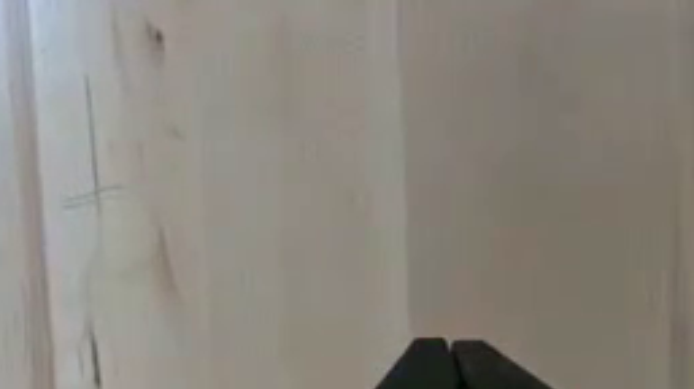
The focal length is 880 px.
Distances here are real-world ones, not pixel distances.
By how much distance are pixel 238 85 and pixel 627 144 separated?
0.074 meters

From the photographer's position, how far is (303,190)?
16.8 cm

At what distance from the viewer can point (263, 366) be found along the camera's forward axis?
17.5cm

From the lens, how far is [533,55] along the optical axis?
0.148m

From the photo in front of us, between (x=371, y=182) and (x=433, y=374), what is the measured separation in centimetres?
7.3

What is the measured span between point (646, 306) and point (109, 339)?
11.3cm

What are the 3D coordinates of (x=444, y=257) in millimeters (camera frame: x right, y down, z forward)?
(18, 12, 157)

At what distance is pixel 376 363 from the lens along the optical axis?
0.538 ft

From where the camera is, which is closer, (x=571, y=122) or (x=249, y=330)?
(x=571, y=122)

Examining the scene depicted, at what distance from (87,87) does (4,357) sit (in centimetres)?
6.8

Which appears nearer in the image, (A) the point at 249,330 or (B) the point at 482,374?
(B) the point at 482,374

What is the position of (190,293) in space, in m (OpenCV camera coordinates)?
(-0.032, 0.021, 0.181)

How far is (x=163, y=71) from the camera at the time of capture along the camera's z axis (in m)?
0.180

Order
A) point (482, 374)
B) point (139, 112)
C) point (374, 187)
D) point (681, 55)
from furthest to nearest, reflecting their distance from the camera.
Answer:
point (139, 112) > point (374, 187) > point (681, 55) > point (482, 374)

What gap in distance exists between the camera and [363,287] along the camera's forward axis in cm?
16.4

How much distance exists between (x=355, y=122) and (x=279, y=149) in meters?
0.017

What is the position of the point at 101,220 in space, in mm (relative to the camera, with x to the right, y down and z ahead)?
(-53, 6, 189)

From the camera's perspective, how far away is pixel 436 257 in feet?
0.517

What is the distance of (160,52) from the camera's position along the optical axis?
0.589 feet

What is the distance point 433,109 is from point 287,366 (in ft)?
0.192

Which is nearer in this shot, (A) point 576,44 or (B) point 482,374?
(B) point 482,374

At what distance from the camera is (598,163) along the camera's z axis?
14.4cm

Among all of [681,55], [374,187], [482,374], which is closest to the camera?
[482,374]
